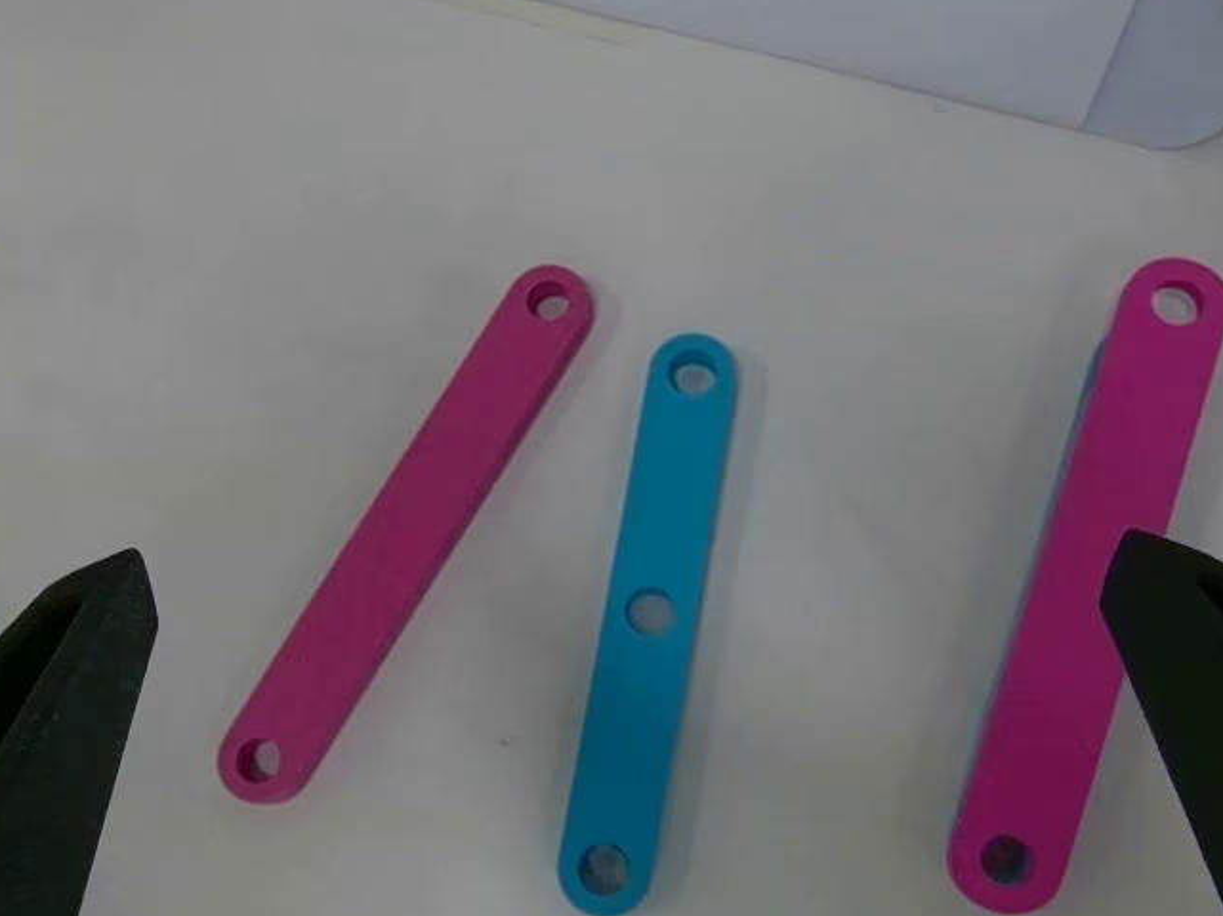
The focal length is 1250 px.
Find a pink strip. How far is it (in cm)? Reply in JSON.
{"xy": [443, 476], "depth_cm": 25.5}
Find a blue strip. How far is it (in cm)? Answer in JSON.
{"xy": [682, 437], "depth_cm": 25.0}
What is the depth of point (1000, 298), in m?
0.256
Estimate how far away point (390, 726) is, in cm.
25.2
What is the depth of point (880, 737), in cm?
23.8
